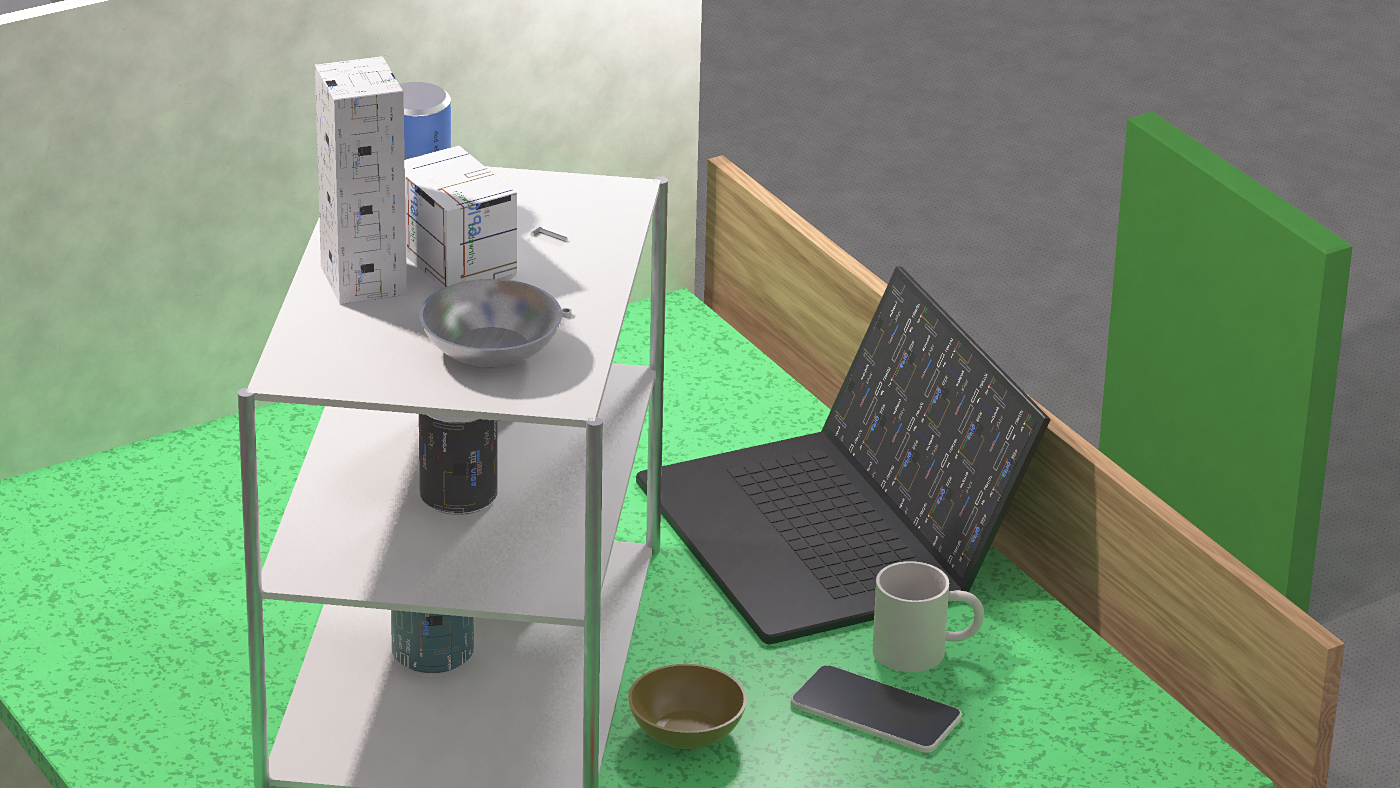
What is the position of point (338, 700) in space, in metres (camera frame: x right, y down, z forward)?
(-0.351, 0.298, 3.954)

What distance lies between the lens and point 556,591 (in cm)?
374.3

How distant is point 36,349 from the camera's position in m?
4.241

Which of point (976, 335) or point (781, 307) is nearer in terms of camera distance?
point (781, 307)

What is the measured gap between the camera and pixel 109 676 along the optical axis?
3.992 m

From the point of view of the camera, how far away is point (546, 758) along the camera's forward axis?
3.880m

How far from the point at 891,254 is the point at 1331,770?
150.5cm

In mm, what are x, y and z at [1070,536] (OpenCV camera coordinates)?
(379, 146, 4164)

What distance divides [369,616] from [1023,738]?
66.9cm

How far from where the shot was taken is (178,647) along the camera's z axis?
403.7 cm

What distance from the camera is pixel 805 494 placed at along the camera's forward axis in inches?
168.62

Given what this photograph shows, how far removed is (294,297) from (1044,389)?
2.724m

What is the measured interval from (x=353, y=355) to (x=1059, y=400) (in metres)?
2.767

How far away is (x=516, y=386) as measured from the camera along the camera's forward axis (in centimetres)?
364.1

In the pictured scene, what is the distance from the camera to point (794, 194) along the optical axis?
686.1cm

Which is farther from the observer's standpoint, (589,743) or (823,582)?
(823,582)

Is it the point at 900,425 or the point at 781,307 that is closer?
the point at 900,425

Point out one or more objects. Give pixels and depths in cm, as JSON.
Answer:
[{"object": "box", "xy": [361, 179], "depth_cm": 369.9}, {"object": "bowl", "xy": [490, 321], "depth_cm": 372.4}]
